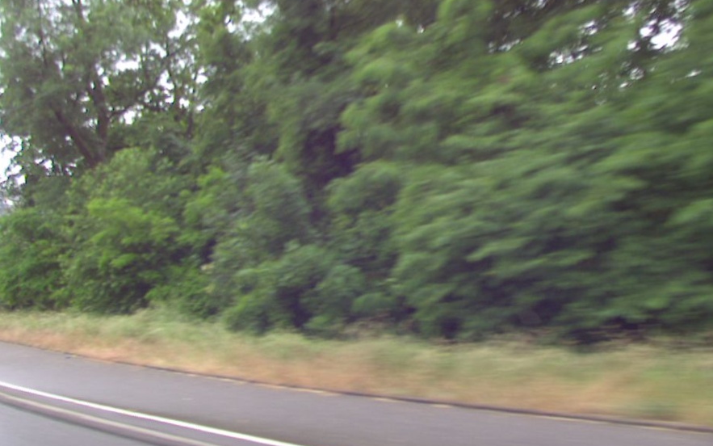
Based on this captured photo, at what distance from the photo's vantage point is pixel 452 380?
9.77m

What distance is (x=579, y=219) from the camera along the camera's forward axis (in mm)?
11460

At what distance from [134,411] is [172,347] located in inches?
216

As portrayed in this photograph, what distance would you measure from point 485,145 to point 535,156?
153 centimetres

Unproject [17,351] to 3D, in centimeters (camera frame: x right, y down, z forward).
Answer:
(-866, 320, 2016)

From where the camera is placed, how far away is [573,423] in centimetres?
799

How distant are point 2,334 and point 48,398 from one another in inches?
533

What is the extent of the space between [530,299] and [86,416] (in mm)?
6308

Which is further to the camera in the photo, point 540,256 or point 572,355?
point 540,256

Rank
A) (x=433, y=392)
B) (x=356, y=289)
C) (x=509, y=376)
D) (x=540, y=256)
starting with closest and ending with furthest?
1. (x=509, y=376)
2. (x=433, y=392)
3. (x=540, y=256)
4. (x=356, y=289)

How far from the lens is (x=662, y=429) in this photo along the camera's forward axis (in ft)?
24.5

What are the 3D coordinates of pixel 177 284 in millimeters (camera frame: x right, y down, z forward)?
(-5659, 1918, 25218)

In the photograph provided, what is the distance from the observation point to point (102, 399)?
449 inches

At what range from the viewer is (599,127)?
11938mm

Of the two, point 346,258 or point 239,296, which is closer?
point 346,258

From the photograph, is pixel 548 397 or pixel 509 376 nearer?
pixel 548 397

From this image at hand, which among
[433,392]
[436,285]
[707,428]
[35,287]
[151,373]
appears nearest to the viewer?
[707,428]

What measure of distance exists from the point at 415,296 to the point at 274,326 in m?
3.09

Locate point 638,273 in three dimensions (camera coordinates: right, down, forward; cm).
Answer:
(365, 65, 1052)

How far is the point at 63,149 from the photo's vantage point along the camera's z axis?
37378 mm

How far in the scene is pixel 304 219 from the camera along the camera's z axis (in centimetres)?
1738

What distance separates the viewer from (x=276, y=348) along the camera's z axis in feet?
45.8

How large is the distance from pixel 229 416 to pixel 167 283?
16.8 metres
